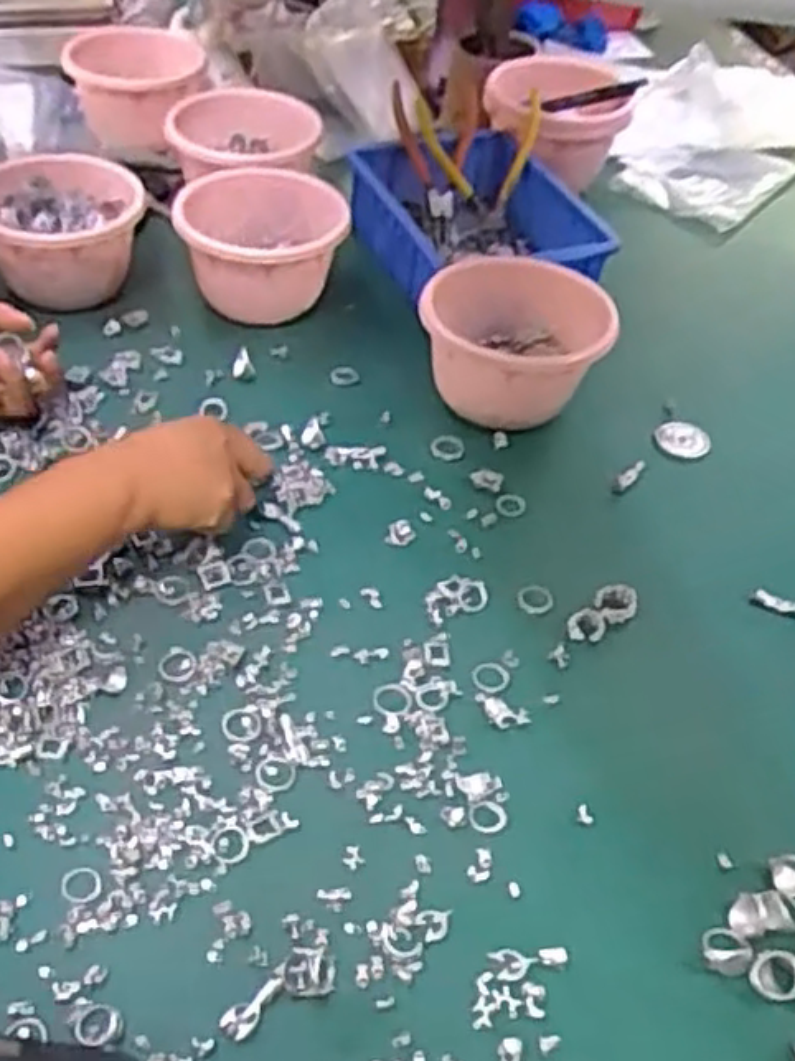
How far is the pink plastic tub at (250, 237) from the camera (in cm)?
93.0
